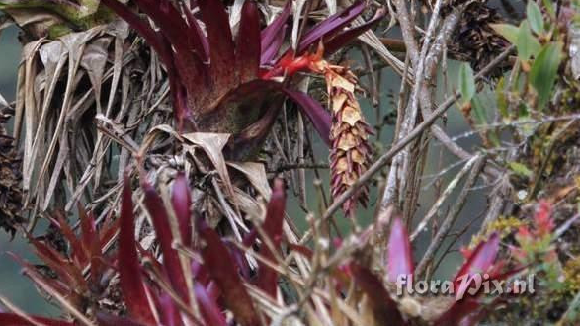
Please tell me the depth of the maroon leaf seen at (131, 263) as seen from the camera. [feet]
=> 6.8 feet
Where along the depth axis is the dried seed pod seen at (347, 133), counting from the camera, in feet?
=> 7.0 feet
How far away does the point at (83, 53) sit from the point where this was shot, in feet?
=> 7.9 feet
Work out how far the point at (290, 74) is from the camera's viewpoint. [feet]
=> 7.4 feet
How far does the maroon leaf seen at (131, 263) sit from the point at (293, 144), in feet?
=> 1.4 feet
